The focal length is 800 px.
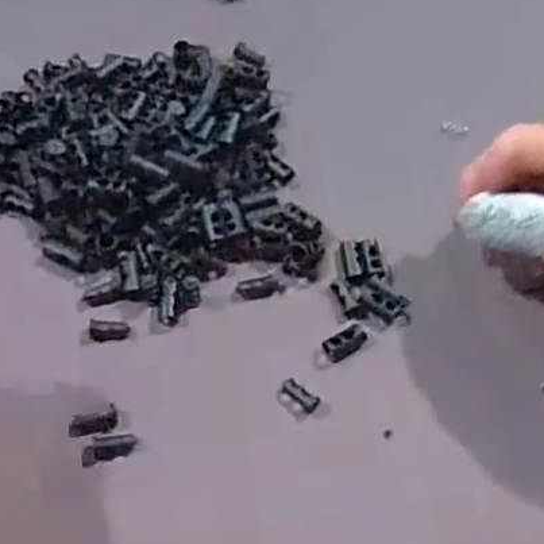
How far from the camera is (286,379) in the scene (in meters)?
0.33

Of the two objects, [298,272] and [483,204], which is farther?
[298,272]

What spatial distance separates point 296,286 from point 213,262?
3.8 cm

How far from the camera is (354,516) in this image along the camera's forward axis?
1.003ft

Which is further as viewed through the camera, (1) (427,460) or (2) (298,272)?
(2) (298,272)

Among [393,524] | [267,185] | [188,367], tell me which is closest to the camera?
[393,524]

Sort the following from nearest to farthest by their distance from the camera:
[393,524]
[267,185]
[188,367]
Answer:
1. [393,524]
2. [188,367]
3. [267,185]

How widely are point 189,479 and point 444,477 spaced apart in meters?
0.10

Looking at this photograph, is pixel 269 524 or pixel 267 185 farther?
pixel 267 185

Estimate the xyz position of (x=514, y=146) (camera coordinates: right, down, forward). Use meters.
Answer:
(0.097, -0.050, 0.318)

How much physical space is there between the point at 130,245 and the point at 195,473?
0.350ft

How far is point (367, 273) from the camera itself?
14.00 inches

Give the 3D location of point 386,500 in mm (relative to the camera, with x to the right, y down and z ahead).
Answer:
(45, 89, 308)

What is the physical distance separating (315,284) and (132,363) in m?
0.09

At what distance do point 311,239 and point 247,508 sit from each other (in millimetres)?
123

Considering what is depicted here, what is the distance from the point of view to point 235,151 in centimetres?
38.2

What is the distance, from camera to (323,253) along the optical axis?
363 millimetres

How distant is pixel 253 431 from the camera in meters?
0.32

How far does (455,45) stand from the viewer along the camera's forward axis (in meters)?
0.51

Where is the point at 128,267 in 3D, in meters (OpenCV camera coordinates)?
(-0.063, -0.002, 0.353)

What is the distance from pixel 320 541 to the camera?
0.30 m

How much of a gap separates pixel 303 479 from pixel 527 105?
1.006ft

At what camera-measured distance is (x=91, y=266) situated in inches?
13.98
